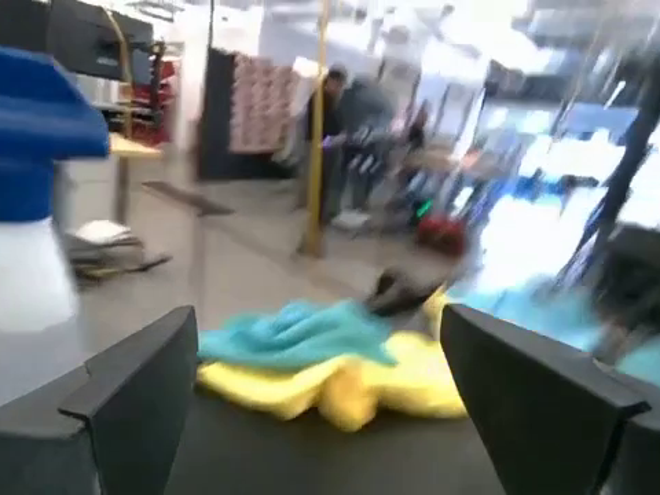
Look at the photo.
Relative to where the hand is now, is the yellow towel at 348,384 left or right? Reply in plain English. Right.
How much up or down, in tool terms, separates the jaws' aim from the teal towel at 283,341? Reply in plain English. Around 195 millimetres down, I think.
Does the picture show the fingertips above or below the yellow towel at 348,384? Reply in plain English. In the picture, the fingertips are above the yellow towel at 348,384.
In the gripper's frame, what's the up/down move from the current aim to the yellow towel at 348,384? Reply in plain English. Target offset 221 millimetres down.
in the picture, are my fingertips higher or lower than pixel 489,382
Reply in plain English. The fingertips are higher in the picture.
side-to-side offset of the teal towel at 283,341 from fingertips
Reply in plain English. For the teal towel at 283,341: 4 millimetres left.
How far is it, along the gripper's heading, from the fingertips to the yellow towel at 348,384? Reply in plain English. Approx. 277 millimetres.
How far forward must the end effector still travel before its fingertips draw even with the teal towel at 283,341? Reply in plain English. 315 millimetres.
